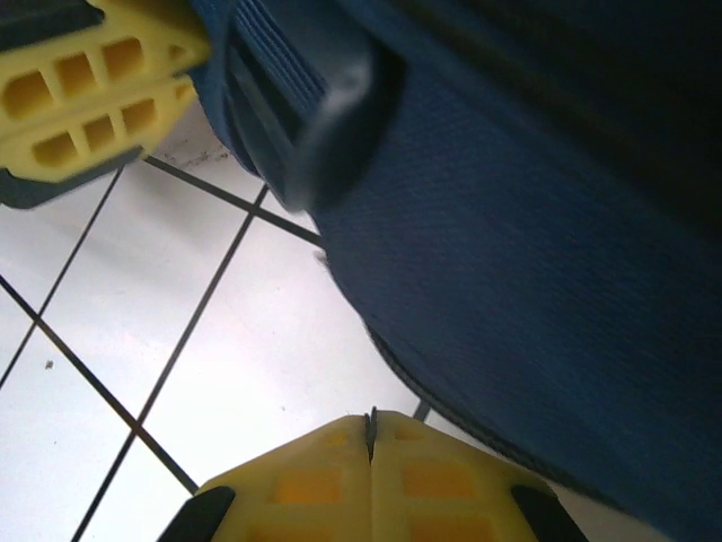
Determine whether the point at 70,279 or the point at 182,297 is closer to the camera.
a. the point at 70,279 b. the point at 182,297
b.
Which lies at the greater depth: the point at 298,426 or the point at 320,501?
a. the point at 320,501 b. the point at 298,426
b.
distance from camera to the point at 223,165?
a. 5.1 centimeters b. 19.9 centimeters c. 8.0 centimeters d. 12.6 centimeters
b.
